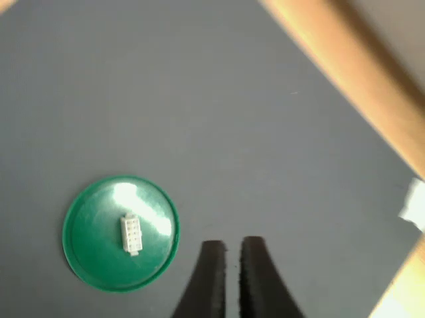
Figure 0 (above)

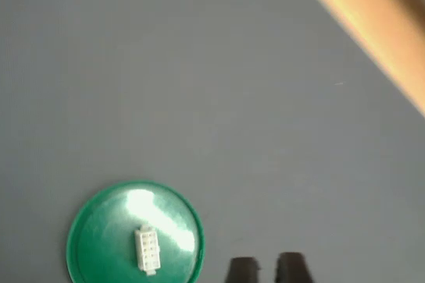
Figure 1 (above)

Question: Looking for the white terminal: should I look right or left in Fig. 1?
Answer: left

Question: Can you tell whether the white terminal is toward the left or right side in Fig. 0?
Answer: left

